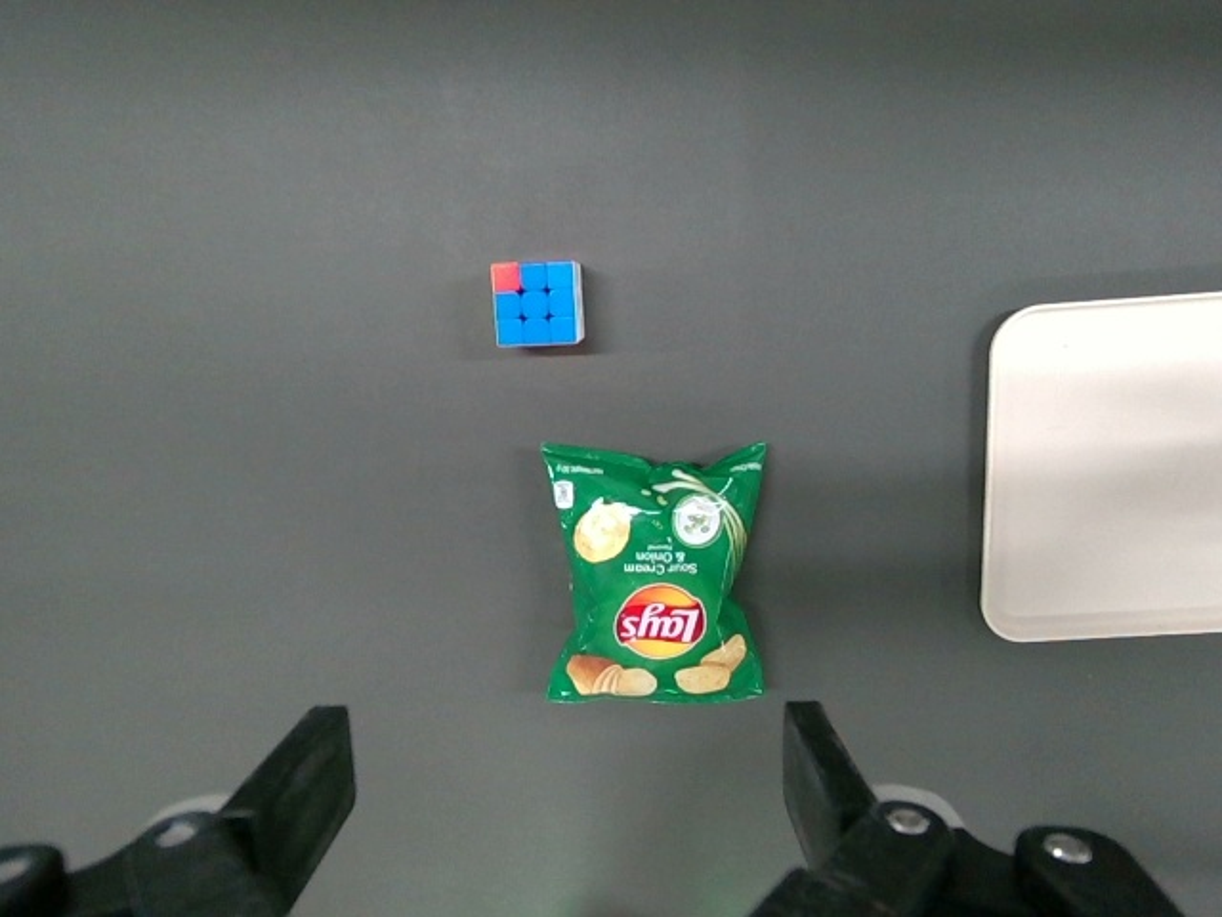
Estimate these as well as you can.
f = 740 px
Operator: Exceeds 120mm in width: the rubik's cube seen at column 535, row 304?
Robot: No
